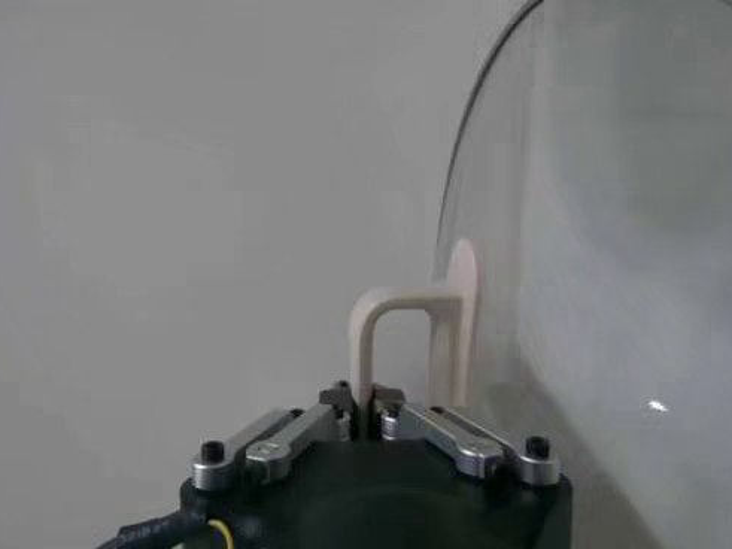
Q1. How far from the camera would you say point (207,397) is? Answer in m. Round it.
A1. Point (207,397) has a depth from the camera of 0.66 meters.

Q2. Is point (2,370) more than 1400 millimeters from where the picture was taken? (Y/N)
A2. N

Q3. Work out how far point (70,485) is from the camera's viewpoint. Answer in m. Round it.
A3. The depth of point (70,485) is 0.70 meters.

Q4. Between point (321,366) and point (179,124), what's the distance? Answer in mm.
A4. The distance separating point (321,366) and point (179,124) is roughly 351 millimeters.

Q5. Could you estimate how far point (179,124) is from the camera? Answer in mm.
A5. Measured from the camera, point (179,124) is 559 millimeters away.

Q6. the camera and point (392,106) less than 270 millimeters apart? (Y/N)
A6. N

